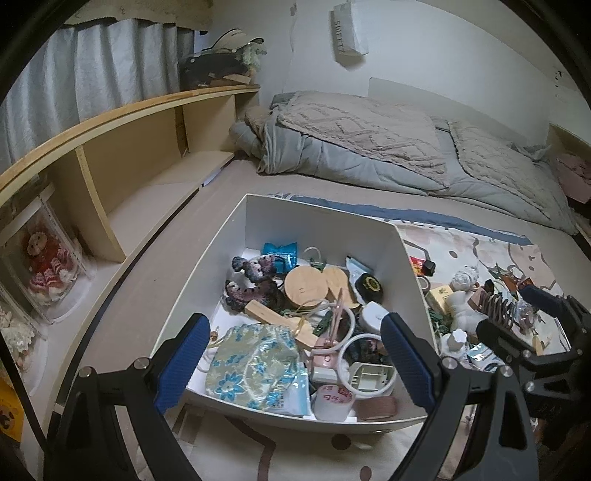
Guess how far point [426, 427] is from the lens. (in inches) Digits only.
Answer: 1.7
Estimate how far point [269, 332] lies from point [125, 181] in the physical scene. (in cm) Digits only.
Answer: 68.0
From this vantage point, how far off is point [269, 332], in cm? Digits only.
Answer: 22.6
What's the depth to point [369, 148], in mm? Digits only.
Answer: 709
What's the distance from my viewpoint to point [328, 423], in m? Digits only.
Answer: 0.129
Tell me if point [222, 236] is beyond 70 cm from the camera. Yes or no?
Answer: no
